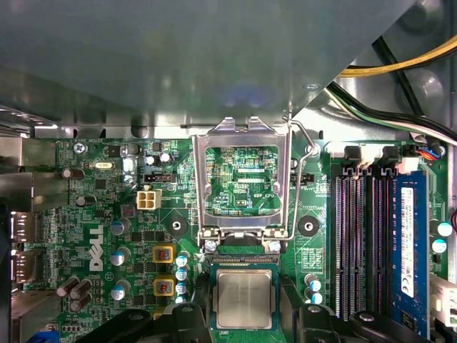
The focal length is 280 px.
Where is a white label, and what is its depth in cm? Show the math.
Pixel: (407, 192)
Opposite edges: (407, 188), (407, 294)
Span in the image = 294 - 188 = 106 px
Physical span ≈ 5.3 cm
Distance = focal length · physical span / span in the image = 280 · 5.3 / 106 = 14.0 cm
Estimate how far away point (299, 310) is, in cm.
11.0
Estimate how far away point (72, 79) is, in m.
0.090
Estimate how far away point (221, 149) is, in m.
0.163
